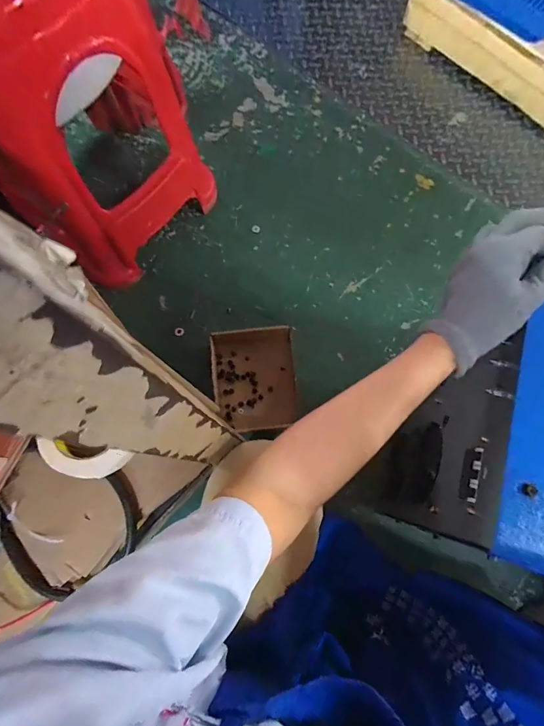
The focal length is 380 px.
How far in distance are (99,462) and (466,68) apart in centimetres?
132.2

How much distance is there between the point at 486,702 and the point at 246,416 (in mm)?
586

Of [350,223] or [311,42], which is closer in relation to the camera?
[350,223]

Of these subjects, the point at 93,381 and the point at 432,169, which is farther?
the point at 432,169

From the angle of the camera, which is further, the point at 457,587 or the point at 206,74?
the point at 206,74

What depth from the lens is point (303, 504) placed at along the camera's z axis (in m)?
0.322

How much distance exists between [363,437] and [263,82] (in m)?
1.103

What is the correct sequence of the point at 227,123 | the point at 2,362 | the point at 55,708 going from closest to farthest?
the point at 2,362
the point at 55,708
the point at 227,123

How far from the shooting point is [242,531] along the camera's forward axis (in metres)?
0.272

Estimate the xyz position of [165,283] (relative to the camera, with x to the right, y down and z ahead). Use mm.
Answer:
(-250, -182, 918)

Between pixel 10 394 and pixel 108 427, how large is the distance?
6.0 cm

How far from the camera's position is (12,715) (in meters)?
0.150

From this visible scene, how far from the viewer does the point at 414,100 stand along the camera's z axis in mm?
1054

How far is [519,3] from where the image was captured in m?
0.928

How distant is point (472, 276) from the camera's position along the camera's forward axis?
0.340m

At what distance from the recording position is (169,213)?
87.1 cm

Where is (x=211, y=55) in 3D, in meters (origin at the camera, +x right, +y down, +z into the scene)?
(-0.165, -0.837, 1.116)

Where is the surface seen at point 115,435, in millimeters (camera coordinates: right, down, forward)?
(-71, 34, 171)

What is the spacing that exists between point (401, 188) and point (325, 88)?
1.188 feet

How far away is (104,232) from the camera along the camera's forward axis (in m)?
0.762

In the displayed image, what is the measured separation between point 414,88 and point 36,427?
1.286 m

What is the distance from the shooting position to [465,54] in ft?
3.510

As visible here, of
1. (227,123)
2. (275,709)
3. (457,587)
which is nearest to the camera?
(275,709)
